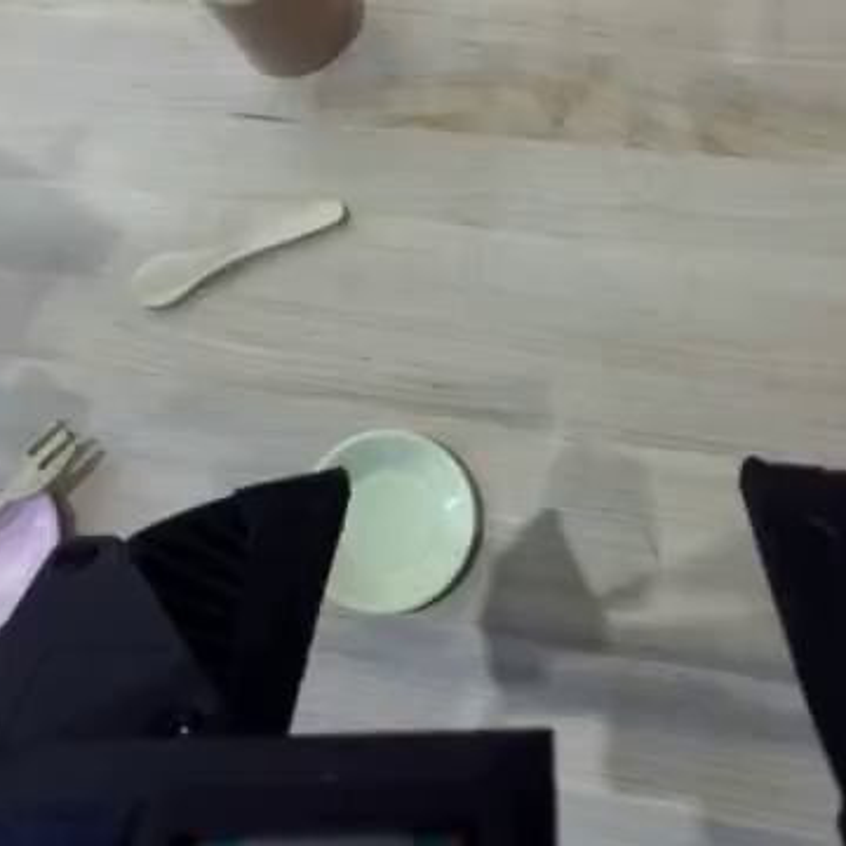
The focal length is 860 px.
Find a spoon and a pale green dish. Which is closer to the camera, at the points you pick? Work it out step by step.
Spoon: pixel (175, 273), depth ≈ 41.4 cm
Pale green dish: pixel (410, 539), depth ≈ 37.4 cm
Comparison: 37.4 < 41.4
Closer to the camera: pale green dish
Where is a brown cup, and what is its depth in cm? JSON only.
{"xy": [294, 34], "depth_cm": 40.1}
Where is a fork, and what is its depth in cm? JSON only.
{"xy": [48, 457], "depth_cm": 40.9}
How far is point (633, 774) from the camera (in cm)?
35.0
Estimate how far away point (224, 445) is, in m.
0.399
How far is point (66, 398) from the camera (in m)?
0.414
